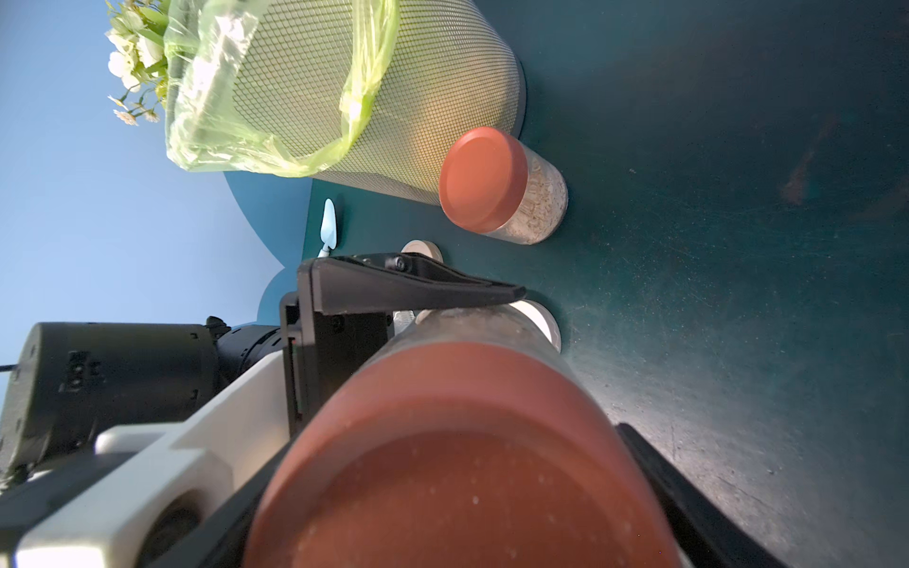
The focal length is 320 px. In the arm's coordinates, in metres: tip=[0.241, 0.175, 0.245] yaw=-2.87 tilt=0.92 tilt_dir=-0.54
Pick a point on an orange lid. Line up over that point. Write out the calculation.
Orange lid: at (484, 168)
Going straight down, the gripper lands at: (645, 365)
Error right in the picture ≈ -0.081 m
Error up in the picture ≈ 0.148 m
Picture right, in the arm's axes = (cos(yaw), sin(yaw)) = (cos(-2.87), sin(-2.87)) = (-0.963, -0.268)
Picture up, in the arm's axes = (-sin(yaw), cos(yaw)) = (0.268, -0.963)
Move = error right * picture right + error up * picture up = -0.081 * (-0.963, -0.268) + 0.148 * (0.268, -0.963) = (0.118, -0.121) m
Target = tip + move = (0.241, 0.175) + (0.118, -0.121) = (0.359, 0.054) m
Distance to move = sqrt(0.118^2 + (-0.121)^2) = 0.169 m
Lined up already (within 0.02 m)? 0.169 >= 0.02, so no
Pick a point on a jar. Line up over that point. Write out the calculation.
Jar: at (503, 192)
Going straight down, the gripper lands at: (645, 365)
Error right in the picture ≈ -0.064 m
Error up in the picture ≈ 0.126 m
Picture right, in the arm's axes = (cos(yaw), sin(yaw)) = (cos(-2.87), sin(-2.87)) = (-0.963, -0.268)
Picture up, in the arm's axes = (-sin(yaw), cos(yaw)) = (0.268, -0.963)
Move = error right * picture right + error up * picture up = -0.064 * (-0.963, -0.268) + 0.126 * (0.268, -0.963) = (0.095, -0.104) m
Target = tip + move = (0.241, 0.175) + (0.095, -0.104) = (0.336, 0.071) m
Distance to move = sqrt(0.095^2 + (-0.104)^2) = 0.141 m
Lined up already (within 0.02 m)? 0.141 >= 0.02, so no
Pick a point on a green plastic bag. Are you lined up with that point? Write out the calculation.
Green plastic bag: at (213, 140)
Going straight down, the gripper lands at: (645, 365)
Error right in the picture ≈ -0.172 m
Error up in the picture ≈ 0.136 m
Picture right, in the arm's axes = (cos(yaw), sin(yaw)) = (cos(-2.87), sin(-2.87)) = (-0.963, -0.268)
Picture up, in the arm's axes = (-sin(yaw), cos(yaw)) = (0.268, -0.963)
Move = error right * picture right + error up * picture up = -0.172 * (-0.963, -0.268) + 0.136 * (0.268, -0.963) = (0.202, -0.085) m
Target = tip + move = (0.241, 0.175) + (0.202, -0.085) = (0.443, 0.090) m
Distance to move = sqrt(0.202^2 + (-0.085)^2) = 0.219 m
Lined up (within 0.02 m)? 0.219 >= 0.02, so no
